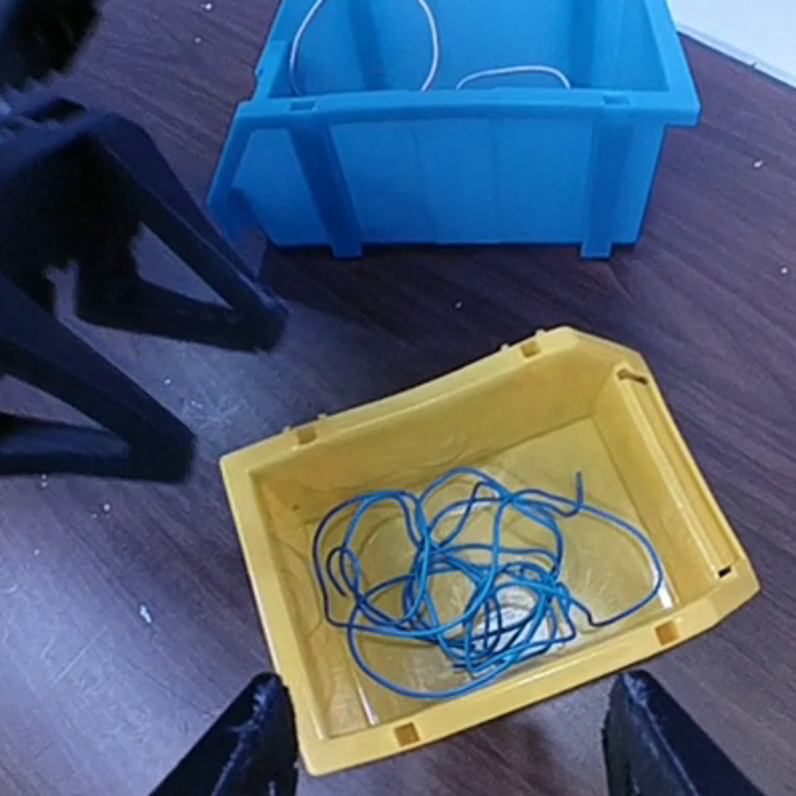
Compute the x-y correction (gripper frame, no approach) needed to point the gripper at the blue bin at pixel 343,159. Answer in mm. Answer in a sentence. In the gripper's own frame, pointing the fingers straight at the blue bin at pixel 343,159 calls for a shift of 49 mm left and 43 mm up.
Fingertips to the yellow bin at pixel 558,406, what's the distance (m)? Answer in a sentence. Distance from the claw tips to the yellow bin at pixel 558,406 is estimated at 0.204 m.
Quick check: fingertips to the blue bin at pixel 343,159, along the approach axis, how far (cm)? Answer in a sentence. For the fingertips to be even with the blue bin at pixel 343,159, the arm must advance 25.9 cm.
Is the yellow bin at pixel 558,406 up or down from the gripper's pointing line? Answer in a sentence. In the gripper's own frame, pointing straight at the yellow bin at pixel 558,406 requires the gripper to move down.
